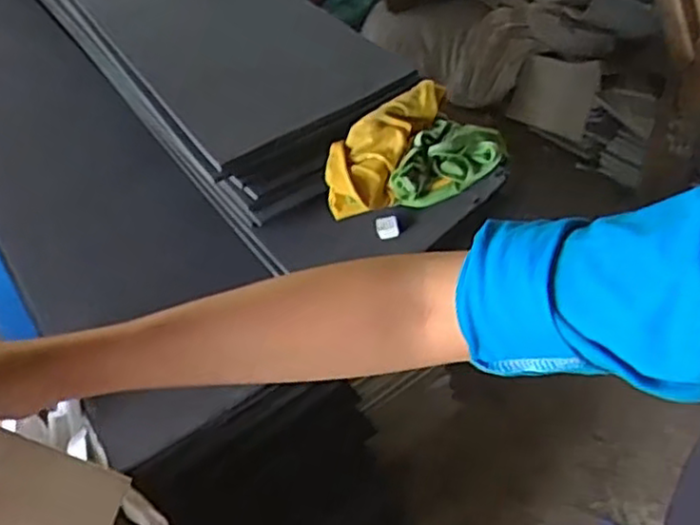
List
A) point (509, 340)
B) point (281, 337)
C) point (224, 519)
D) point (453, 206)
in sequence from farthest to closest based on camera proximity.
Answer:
point (224, 519) > point (453, 206) > point (281, 337) > point (509, 340)

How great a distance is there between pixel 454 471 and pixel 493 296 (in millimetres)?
1079

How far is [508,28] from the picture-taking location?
2184mm

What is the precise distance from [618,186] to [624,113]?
0.215 meters

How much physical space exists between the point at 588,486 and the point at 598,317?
116.8cm

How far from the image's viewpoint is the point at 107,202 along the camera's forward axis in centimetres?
111.8

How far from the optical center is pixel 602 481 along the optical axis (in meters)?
1.330

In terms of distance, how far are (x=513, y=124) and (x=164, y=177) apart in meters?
1.346

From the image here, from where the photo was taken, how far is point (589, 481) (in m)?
1.334

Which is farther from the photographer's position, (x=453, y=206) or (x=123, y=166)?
(x=123, y=166)

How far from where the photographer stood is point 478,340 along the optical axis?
33.9 centimetres

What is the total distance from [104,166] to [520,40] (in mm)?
1559

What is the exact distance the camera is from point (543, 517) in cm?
133.4

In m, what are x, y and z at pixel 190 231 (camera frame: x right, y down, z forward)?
(-0.277, -0.054, 1.191)

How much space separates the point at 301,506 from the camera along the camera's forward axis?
127.2cm

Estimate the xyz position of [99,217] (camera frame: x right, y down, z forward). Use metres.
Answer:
(-0.410, -0.074, 1.121)

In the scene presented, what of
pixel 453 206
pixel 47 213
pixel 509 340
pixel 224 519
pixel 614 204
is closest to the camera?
pixel 509 340

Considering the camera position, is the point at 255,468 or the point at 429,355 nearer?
the point at 429,355

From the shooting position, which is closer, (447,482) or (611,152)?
(447,482)

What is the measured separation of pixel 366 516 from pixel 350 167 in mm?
746

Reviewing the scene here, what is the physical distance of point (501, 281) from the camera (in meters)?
0.321

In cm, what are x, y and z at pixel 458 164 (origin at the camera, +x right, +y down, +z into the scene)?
(13.8, -12.5, 86.6)

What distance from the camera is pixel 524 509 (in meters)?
1.336
